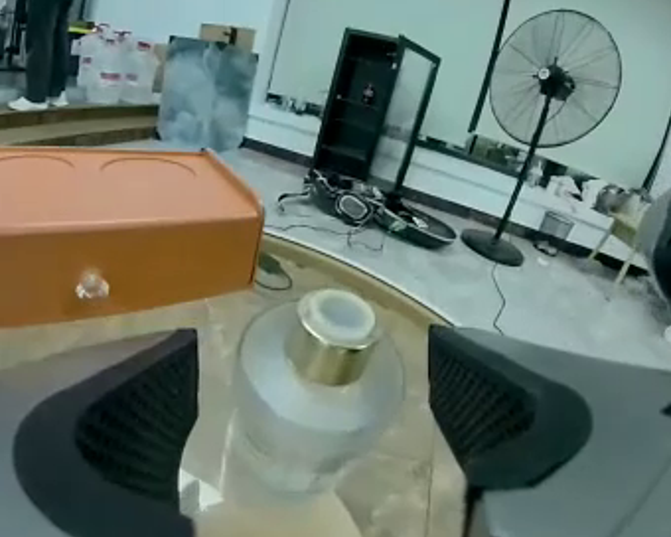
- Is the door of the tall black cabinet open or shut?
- The door of the tall black cabinet is open.
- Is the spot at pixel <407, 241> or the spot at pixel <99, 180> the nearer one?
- The spot at pixel <99, 180>
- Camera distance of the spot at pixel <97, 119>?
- 1.62m
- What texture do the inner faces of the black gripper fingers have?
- A ridged, grid-like texture
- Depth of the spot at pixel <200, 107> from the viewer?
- 1.73m
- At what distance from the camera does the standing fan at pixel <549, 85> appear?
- 1.22m
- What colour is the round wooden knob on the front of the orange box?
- It's clear and glassy, not wooden.
